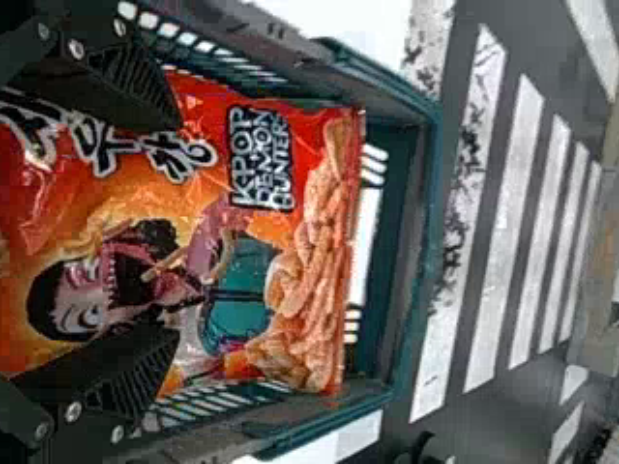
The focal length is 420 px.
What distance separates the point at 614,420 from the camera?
10.936 meters

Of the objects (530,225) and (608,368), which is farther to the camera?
(608,368)

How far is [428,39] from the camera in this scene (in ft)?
6.207

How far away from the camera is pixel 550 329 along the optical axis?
441.3 centimetres

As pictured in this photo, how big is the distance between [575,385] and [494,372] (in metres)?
4.053

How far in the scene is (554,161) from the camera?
140.03 inches

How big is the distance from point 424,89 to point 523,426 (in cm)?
387.6

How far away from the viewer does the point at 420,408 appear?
2.421 m

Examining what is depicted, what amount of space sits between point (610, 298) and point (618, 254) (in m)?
0.680

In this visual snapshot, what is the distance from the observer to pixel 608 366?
204.95 inches

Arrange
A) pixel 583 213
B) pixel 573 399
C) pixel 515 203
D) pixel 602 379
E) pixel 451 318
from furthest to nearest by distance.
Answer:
pixel 602 379 → pixel 573 399 → pixel 583 213 → pixel 515 203 → pixel 451 318

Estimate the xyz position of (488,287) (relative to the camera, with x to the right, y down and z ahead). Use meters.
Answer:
(1.255, 0.387, 2.887)

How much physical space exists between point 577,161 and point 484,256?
2324 millimetres

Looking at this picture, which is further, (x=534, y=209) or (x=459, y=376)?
(x=534, y=209)

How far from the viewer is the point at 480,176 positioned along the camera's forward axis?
2.523 m

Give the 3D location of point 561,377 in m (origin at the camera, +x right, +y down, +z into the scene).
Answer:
(3.294, 1.911, 5.308)

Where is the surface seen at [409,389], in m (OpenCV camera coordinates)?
(0.547, 0.866, 2.278)

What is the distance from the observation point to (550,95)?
323.3 centimetres

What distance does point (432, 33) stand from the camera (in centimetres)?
189.5

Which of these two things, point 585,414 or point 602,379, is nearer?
point 585,414

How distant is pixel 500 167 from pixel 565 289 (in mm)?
2757

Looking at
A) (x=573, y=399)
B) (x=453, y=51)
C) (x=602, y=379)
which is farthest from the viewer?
(x=602, y=379)

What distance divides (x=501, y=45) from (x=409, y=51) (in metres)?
1.030
